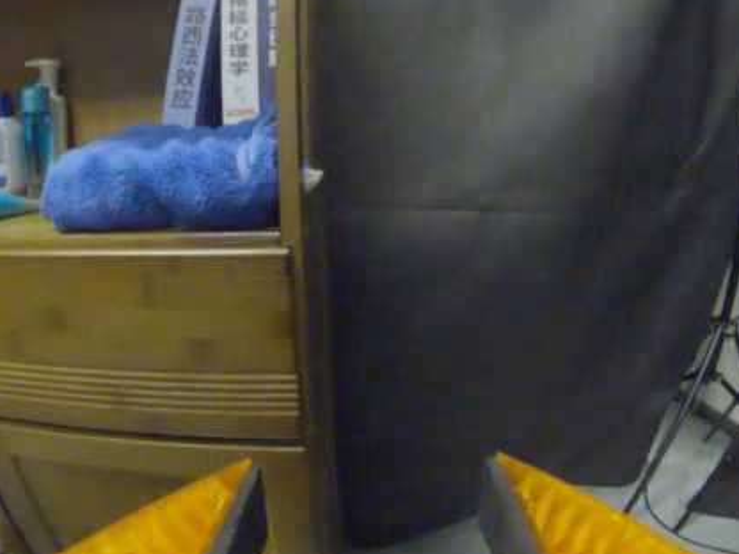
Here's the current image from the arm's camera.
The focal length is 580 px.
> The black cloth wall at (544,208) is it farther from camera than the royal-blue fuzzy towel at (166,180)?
Yep
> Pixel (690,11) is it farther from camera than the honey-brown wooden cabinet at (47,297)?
Yep
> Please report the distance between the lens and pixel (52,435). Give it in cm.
The depth is 36.8 centimeters.
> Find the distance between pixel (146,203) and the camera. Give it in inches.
About 13.3 inches from the camera.
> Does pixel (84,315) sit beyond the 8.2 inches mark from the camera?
Yep
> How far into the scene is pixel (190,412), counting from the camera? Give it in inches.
It's 14.4 inches away.
